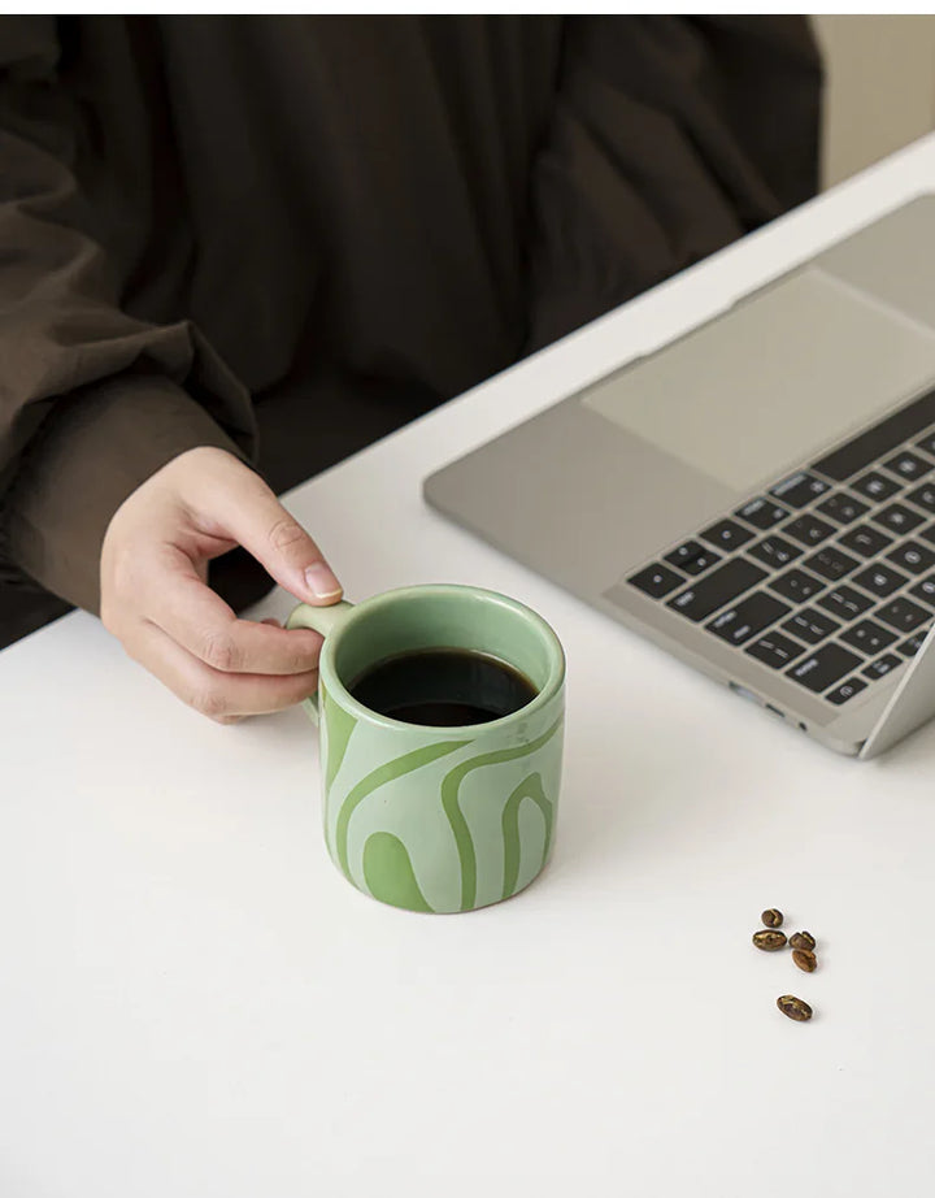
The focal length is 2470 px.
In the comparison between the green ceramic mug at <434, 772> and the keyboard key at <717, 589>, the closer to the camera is the green ceramic mug.
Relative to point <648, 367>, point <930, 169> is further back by 6.9 inches.
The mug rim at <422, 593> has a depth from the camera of 34.7 inches.
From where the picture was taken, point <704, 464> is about 41.5 inches away.
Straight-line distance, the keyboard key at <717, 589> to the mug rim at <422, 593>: 6.0 inches.
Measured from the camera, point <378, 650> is 34.8 inches away.
